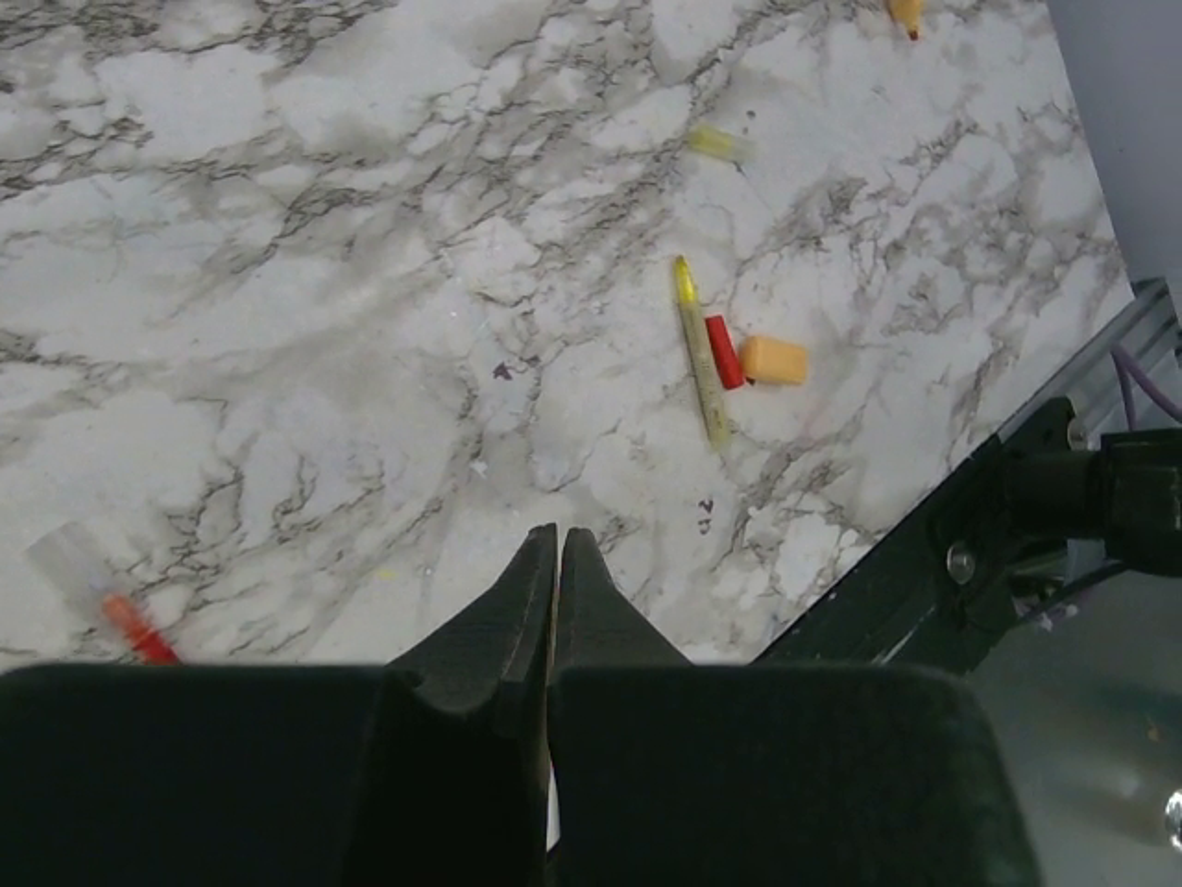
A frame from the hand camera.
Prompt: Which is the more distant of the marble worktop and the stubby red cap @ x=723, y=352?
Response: the stubby red cap

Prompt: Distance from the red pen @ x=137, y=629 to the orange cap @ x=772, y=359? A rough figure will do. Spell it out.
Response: thirty-two centimetres

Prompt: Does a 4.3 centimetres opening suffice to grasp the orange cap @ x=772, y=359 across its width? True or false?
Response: true

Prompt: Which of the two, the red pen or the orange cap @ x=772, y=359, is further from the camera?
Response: the orange cap

